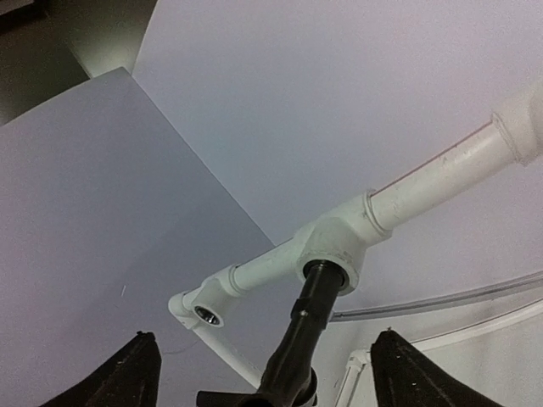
The depth of the black faucet at <310, 326> is 4.9 inches.
To line up with the tee fitting at <344, 242>, the gripper must shift right.
Depth-wise, along the approach, the open socket fitting at <208, 314> lies in front of the fingers by 4.9 inches.
